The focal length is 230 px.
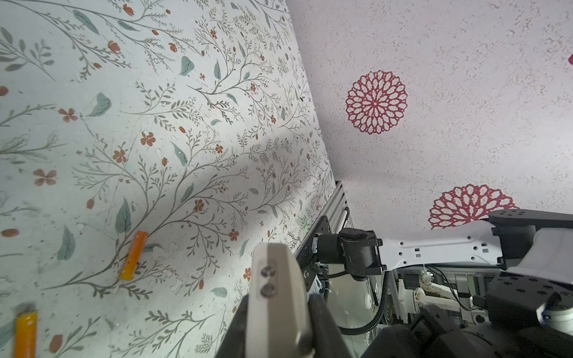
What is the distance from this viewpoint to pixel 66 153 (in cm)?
19.3

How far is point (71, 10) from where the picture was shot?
0.690 feet

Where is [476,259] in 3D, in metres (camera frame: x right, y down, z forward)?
(0.324, 0.128, 0.399)

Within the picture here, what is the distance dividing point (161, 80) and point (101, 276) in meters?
0.211

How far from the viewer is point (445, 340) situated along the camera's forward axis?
14.1cm

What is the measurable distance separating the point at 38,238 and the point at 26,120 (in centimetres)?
8.8

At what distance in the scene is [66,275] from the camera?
18.2cm

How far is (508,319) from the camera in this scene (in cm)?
20.4

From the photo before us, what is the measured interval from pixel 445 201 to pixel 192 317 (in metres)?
0.718

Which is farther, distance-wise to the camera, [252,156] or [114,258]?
[252,156]

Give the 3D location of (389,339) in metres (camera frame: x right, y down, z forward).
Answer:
(0.066, 0.096, 0.149)

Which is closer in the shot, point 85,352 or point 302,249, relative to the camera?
point 85,352

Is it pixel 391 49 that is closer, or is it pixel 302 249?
pixel 302 249

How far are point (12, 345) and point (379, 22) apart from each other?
0.813 m

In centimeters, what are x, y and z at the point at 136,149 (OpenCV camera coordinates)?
(-16.1, -3.0, 24.3)

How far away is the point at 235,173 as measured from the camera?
0.364 meters

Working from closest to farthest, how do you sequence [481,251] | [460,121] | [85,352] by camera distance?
[85,352] → [481,251] → [460,121]

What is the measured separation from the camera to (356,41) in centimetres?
65.4

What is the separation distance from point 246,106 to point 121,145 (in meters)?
0.227

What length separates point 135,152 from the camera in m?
0.242

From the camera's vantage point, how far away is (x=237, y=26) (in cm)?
43.1

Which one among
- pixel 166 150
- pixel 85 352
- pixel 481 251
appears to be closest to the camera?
pixel 85 352

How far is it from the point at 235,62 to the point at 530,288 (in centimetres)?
47.0
